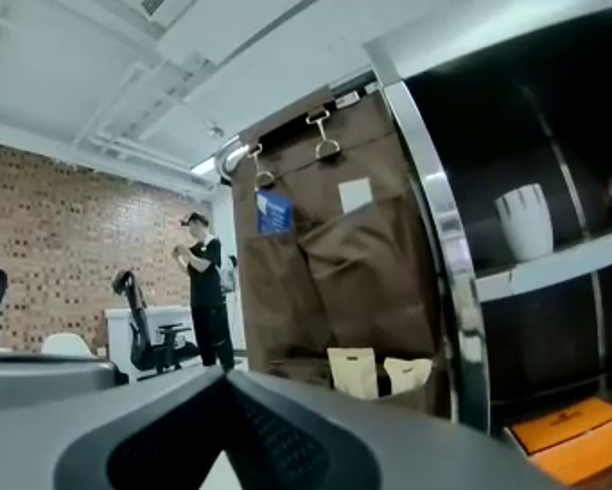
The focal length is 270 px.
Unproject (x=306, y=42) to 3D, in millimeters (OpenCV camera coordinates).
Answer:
(100, -1837, 2166)

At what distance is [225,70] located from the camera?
6.702 feet

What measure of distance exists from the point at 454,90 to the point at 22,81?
3.154 metres

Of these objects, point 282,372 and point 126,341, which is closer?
point 282,372

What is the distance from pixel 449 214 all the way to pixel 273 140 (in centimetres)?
25.2

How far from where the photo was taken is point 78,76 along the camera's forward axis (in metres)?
1.622

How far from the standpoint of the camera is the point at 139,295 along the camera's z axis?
6.464 ft

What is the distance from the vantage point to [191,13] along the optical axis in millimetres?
1282

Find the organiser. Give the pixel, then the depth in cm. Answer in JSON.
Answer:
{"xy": [343, 253], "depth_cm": 27.9}

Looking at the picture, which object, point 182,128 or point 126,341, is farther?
point 182,128

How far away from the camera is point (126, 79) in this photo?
1.719 m

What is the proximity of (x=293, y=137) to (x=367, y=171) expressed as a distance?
0.121m

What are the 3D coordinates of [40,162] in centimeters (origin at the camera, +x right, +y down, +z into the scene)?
(-271.9, -87.3, 187.8)

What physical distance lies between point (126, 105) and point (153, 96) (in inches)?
12.53

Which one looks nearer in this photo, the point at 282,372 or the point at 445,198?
the point at 445,198

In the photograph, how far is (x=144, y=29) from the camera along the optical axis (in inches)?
60.62

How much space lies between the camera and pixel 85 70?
1.615 meters

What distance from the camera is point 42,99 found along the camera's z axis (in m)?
1.624
